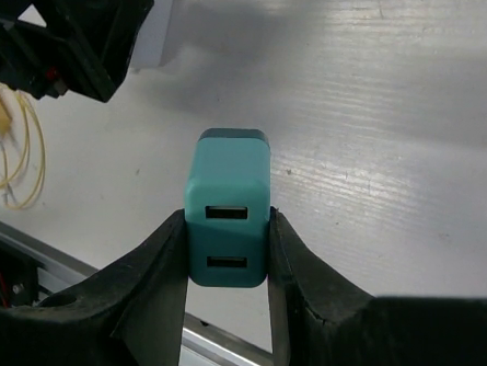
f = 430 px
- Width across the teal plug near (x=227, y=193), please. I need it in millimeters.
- 26 millimeters
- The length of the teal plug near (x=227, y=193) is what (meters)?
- 0.054 meters
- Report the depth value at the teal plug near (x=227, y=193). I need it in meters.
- 0.129 meters
